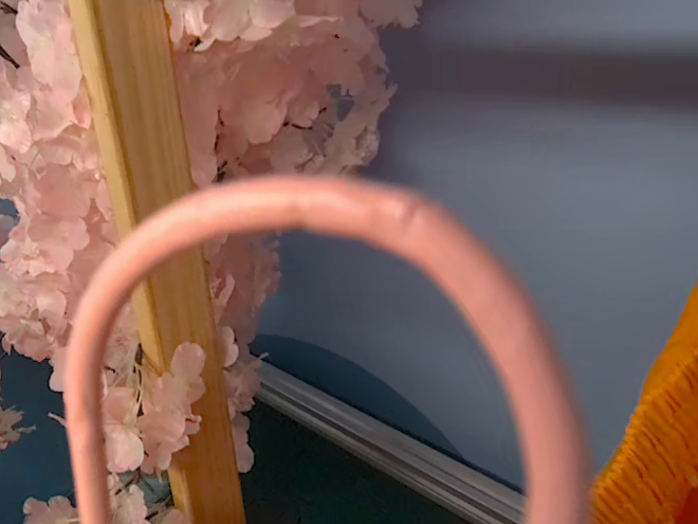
Compute the depth of the point at 23,89 in camera coordinates. Reply in plain English.
The depth is 35.6 cm.
Compute the depth of the point at 279,465 in camera coordinates. Reply in plain English.
The depth is 86.0 cm.
Compute the depth of the point at 194,456 in camera coordinates. Reply in plain English.
The depth is 41.5 cm.
Compute the depth of the point at 58,322 in camera coordinates. Reply in plain English.
The depth is 45.2 cm.
Compute the depth of the point at 168,144 in camera coordinates. Reply in plain English.
The depth is 36.2 cm.
